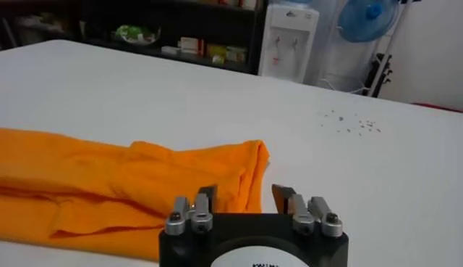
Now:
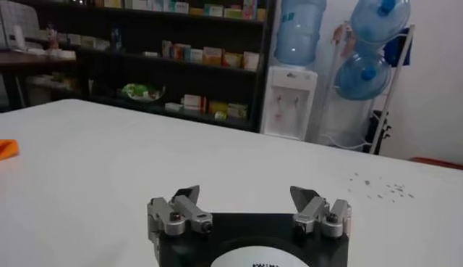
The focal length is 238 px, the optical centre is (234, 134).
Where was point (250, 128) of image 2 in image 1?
[248, 71]
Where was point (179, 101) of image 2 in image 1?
[176, 45]
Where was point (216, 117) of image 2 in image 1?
[214, 61]
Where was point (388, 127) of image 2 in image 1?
[390, 71]
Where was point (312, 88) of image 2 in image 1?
[313, 29]
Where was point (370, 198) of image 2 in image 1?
[339, 131]
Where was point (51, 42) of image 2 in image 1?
out of view
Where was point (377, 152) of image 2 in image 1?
[376, 96]
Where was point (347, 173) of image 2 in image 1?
[324, 109]
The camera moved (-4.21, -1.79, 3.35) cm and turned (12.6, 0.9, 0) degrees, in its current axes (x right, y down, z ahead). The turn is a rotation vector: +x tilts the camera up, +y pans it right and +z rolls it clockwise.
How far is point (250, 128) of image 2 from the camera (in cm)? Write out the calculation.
In image 1: (248, 71)
Lens distortion: small
Corrected for the turn = (248, 71) rotated by (-12.6, -0.9, 0) degrees = (244, 125)
Shift in x = 244 − 250 = -6 px, too small to triangulate
Depth by eye ≈ 170.9 cm
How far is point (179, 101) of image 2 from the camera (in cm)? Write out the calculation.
In image 1: (176, 45)
Lens distortion: small
Corrected for the turn = (176, 45) rotated by (-12.6, -0.9, 0) degrees = (175, 101)
Shift in x = 175 − 179 = -4 px, too small to triangulate
Depth by eye ≈ 205.7 cm
